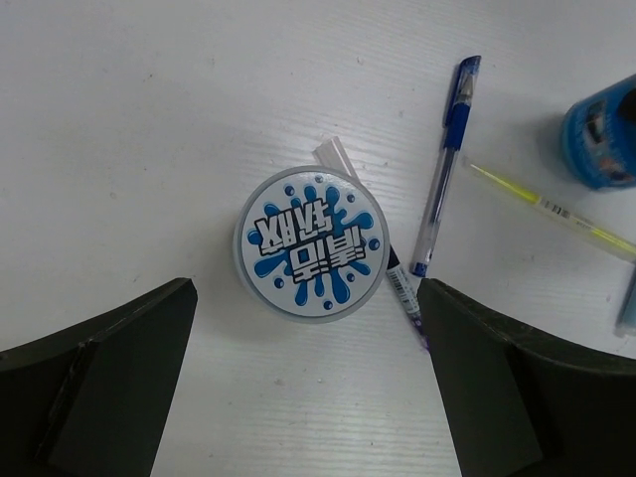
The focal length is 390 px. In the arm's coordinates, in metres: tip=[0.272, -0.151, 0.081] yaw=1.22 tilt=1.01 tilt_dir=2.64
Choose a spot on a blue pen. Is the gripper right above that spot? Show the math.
Blue pen: at (455, 119)
Where the gripper would land: (304, 286)
Error right in the image ≈ 0.107 m
Error up in the image ≈ 0.103 m
Image right, in the arm's axes = (cos(yaw), sin(yaw)) = (cos(1.22), sin(1.22)) = (0.344, 0.939)
Image up, in the arm's axes = (-sin(yaw), cos(yaw)) = (-0.939, 0.344)
Move = error right * image right + error up * image up = 0.107 * (0.344, 0.939) + 0.103 * (-0.939, 0.344) = (-0.060, 0.136) m
Goal = tip + move = (0.272, -0.151) + (-0.060, 0.136) = (0.212, -0.015) m
Distance to move = sqrt((-0.060)^2 + 0.136^2) = 0.149 m
Lined up (within 0.02 m)? 0.149 >= 0.02, so no
